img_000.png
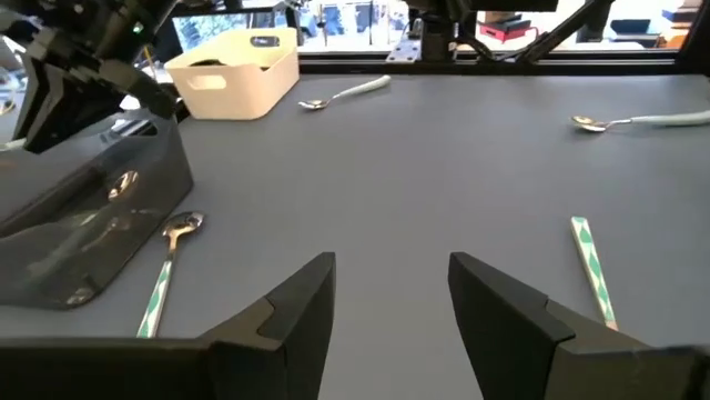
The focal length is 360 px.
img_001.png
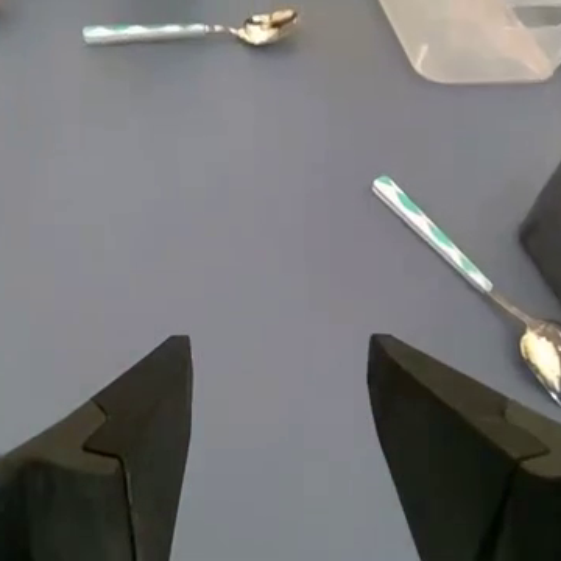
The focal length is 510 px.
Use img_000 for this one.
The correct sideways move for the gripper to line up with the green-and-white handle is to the right.
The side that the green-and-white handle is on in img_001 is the right.
